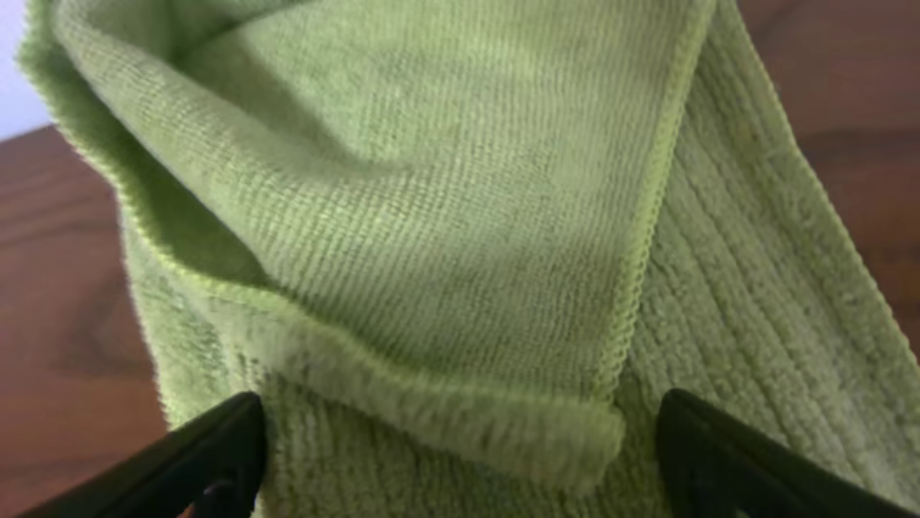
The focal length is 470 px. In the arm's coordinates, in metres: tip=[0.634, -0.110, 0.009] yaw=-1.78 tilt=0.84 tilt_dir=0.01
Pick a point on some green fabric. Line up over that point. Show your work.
Green fabric: at (480, 223)
Spot straight below the gripper: (454, 428)
Offset right in the picture ≈ 0.006 m
Offset up in the picture ≈ 0.043 m
Picture right, in the arm's axes = (cos(yaw), sin(yaw)) = (cos(-1.78), sin(-1.78)) = (-0.208, -0.978)
Picture up, in the arm's axes = (-sin(yaw), cos(yaw)) = (0.978, -0.208)
Move = offset right × picture right + offset up × picture up = 0.006 × (-0.208, -0.978) + 0.043 × (0.978, -0.208) = (0.041, -0.015) m
Target = tip + move = (0.634, -0.110) + (0.041, -0.015) = (0.675, -0.125) m
Length of the move = √(0.041² + (-0.015)²) = 0.044 m
Lined up already (within 0.02 m)? 0.044 ≥ 0.02, so no
